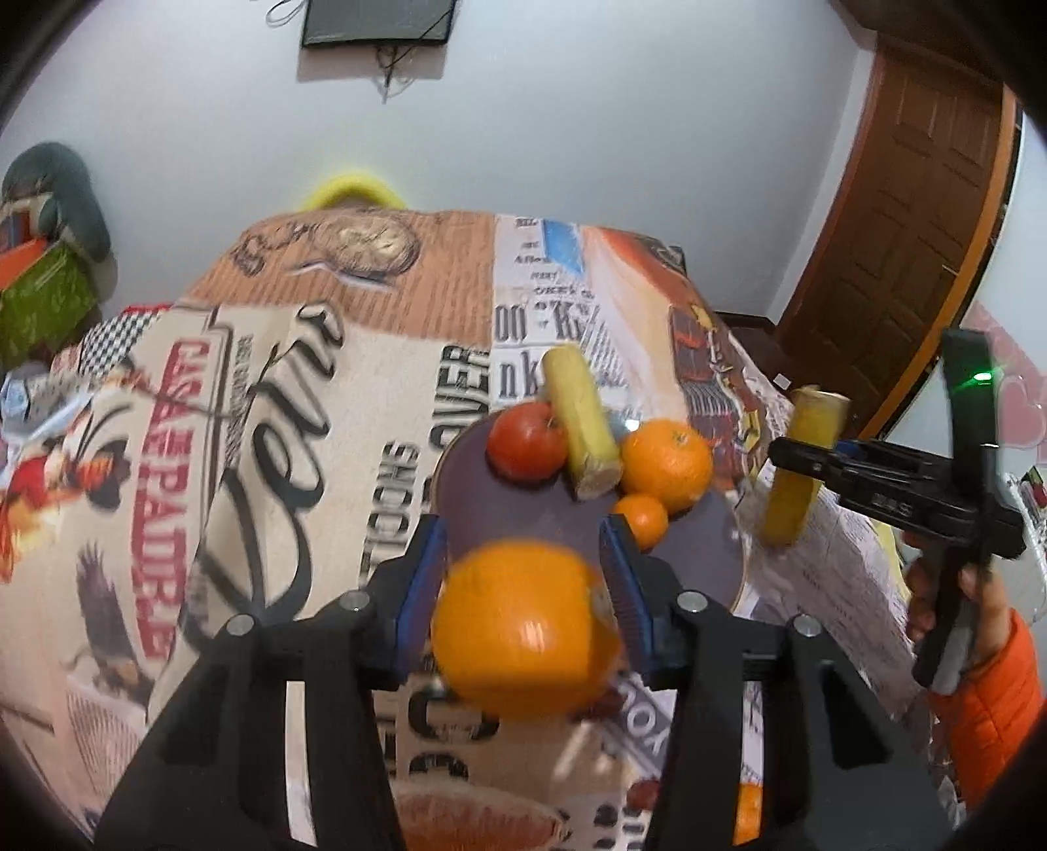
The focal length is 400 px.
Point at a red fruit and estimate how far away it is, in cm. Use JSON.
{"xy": [525, 441], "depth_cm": 22.3}
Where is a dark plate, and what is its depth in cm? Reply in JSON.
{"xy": [481, 509], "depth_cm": 21.6}
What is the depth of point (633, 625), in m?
0.08
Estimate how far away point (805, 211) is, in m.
1.47
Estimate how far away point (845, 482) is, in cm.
15.3
